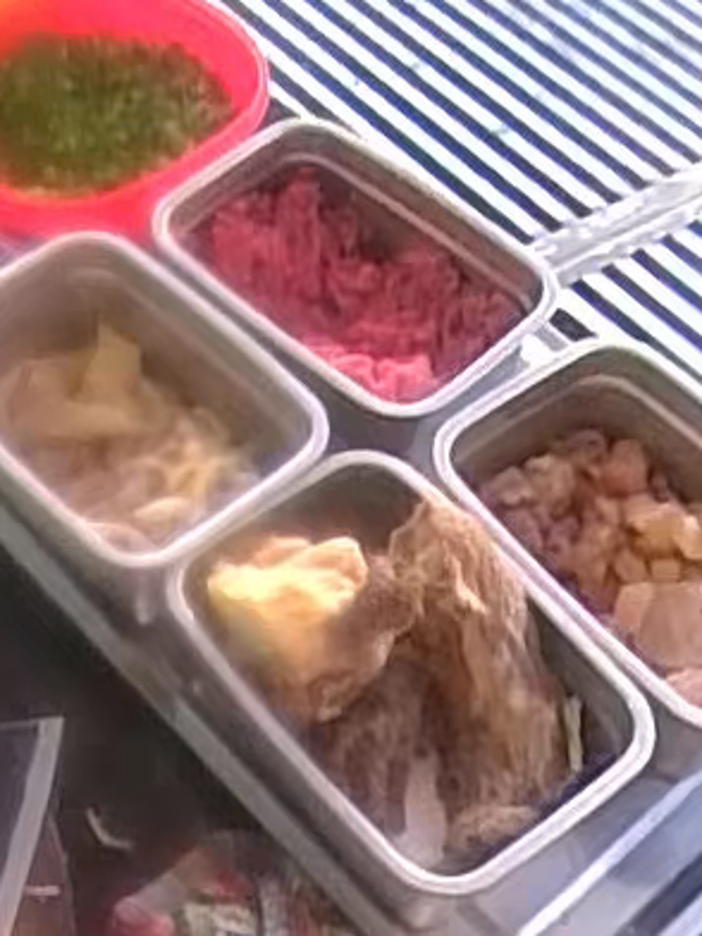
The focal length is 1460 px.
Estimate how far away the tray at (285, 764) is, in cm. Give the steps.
Edges: (223, 526), (548, 848)
True size ≈ 21.9 cm
Size in pixels = √((548 - 223)² + (848 - 526)²) = 458 px
Depth = focal length · true size / size in pixels = 1460 · 21.9 / 458 = 69.8 cm
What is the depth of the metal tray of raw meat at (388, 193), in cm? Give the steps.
Edges: (211, 161), (500, 364)
True size ≈ 20.6 cm
Size in pixels = √((500 - 211)² + (364 - 161)²) = 353 px
Depth = focal length · true size / size in pixels = 1460 · 20.6 / 353 = 85.2 cm
